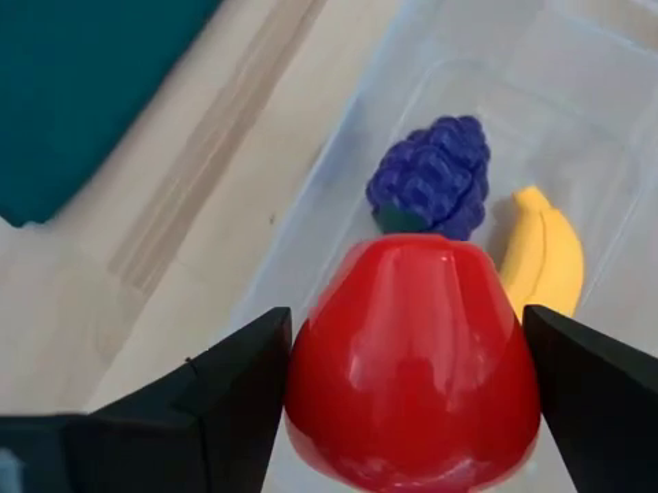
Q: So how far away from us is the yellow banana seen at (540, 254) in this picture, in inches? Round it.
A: Maybe 7 inches.
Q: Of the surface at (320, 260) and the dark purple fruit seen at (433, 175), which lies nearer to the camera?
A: That's the dark purple fruit seen at (433, 175).
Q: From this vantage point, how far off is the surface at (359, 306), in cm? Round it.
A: I'd estimate 7 centimetres.
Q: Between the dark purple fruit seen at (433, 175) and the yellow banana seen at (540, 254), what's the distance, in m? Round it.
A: Just about 0.06 metres.
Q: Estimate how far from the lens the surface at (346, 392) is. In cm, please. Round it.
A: 7 centimetres, roughly.
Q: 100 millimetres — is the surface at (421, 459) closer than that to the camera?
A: Yes
